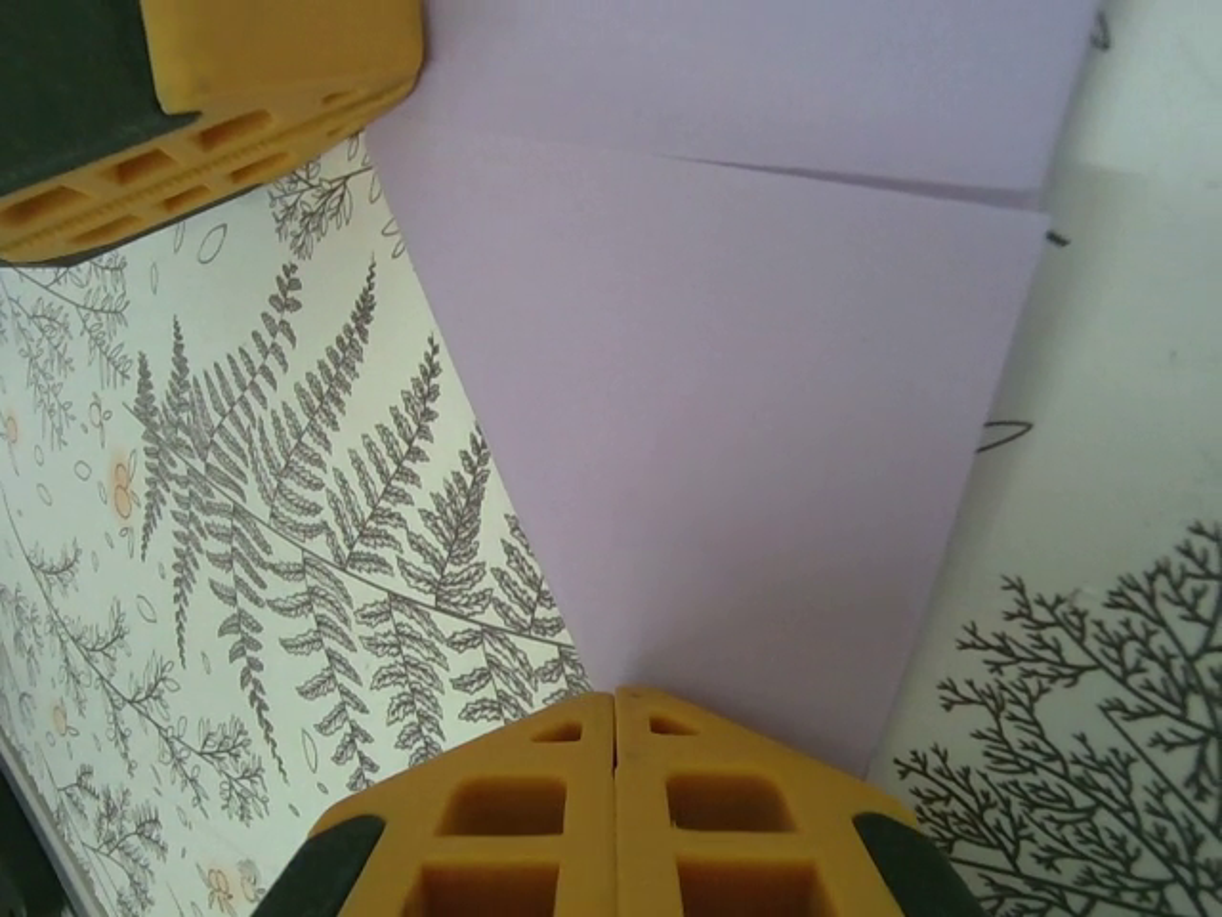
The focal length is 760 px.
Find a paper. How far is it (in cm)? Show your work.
Pixel: (728, 371)
Opposite edges: (635, 679), (713, 167)
Apparent span = √((713 − 635)² + (679 − 167)²) = 518 px
Actual span ≈ 6.1 cm
Depth = focal length × actual span / apparent span = 760 × 6.1 / 518 = 8.9 cm
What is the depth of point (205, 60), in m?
0.077
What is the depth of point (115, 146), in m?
0.077
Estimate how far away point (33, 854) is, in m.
0.250
